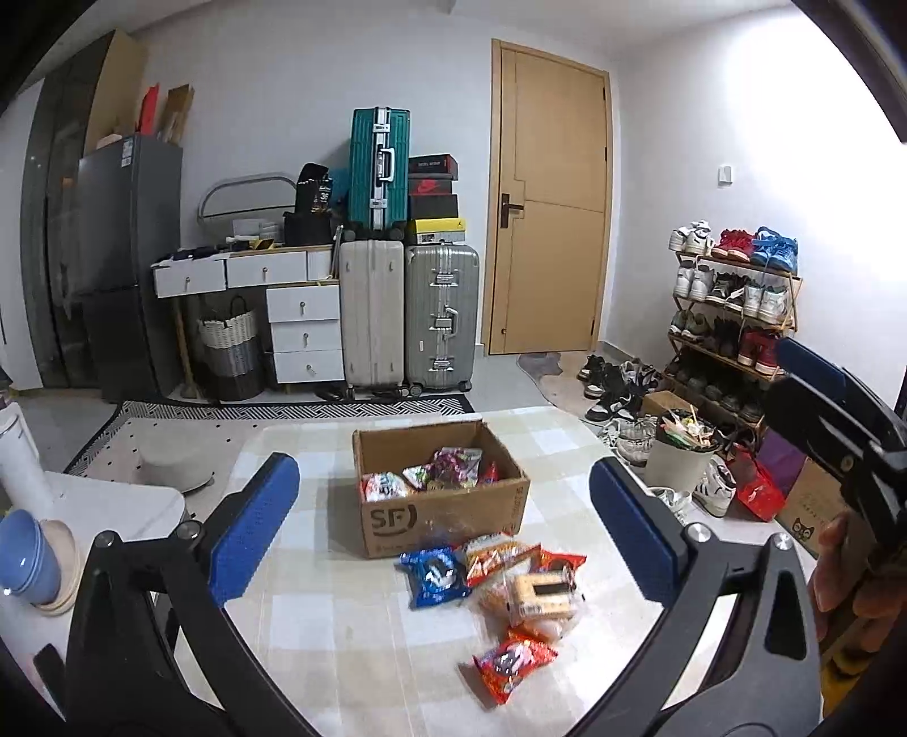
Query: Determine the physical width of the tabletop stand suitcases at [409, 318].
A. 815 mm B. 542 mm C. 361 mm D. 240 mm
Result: C.
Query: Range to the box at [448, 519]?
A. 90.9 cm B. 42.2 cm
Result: B.
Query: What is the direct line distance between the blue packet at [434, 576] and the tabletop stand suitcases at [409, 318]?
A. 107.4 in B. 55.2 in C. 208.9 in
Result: B.
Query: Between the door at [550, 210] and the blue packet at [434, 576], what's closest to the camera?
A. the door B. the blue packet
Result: B.
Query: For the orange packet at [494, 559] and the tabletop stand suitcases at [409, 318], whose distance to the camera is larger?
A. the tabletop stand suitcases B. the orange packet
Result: A.
